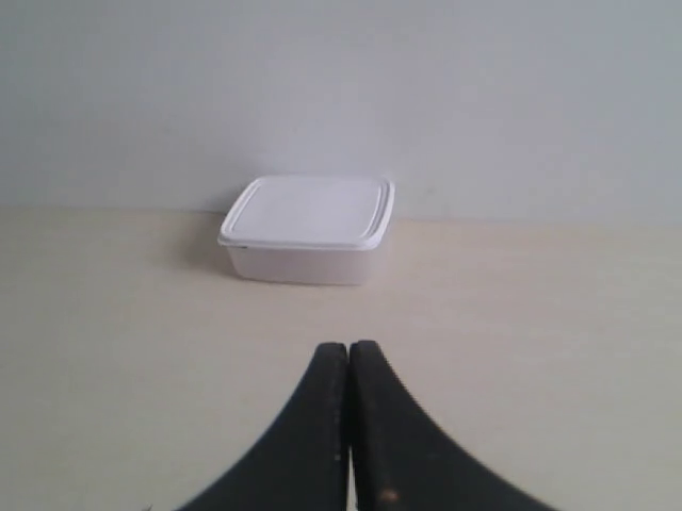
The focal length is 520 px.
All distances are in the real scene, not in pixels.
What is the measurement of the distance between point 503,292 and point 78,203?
24.52 inches

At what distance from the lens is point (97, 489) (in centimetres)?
43.0

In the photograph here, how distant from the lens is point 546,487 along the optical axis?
1.260ft

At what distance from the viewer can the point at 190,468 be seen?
434mm

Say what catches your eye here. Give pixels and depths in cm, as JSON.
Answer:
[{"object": "container", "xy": [310, 226], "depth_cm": 57.2}]

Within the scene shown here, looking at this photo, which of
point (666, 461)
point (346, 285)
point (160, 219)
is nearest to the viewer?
point (666, 461)

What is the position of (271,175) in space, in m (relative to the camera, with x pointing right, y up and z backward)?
(-0.088, 0.078, -0.675)

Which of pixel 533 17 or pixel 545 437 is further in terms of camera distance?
pixel 533 17

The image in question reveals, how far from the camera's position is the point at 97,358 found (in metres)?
0.547

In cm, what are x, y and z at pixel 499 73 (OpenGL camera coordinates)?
(16.0, 16.2, -53.1)

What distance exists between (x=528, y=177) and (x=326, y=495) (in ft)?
1.911

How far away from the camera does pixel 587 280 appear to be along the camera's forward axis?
0.542 metres

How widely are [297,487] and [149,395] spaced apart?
48.3 cm

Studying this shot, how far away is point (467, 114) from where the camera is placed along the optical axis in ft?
1.855

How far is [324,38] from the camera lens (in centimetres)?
54.8

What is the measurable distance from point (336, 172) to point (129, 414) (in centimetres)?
34.9

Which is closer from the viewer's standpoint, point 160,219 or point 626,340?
point 626,340

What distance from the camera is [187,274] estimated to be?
63.8 centimetres
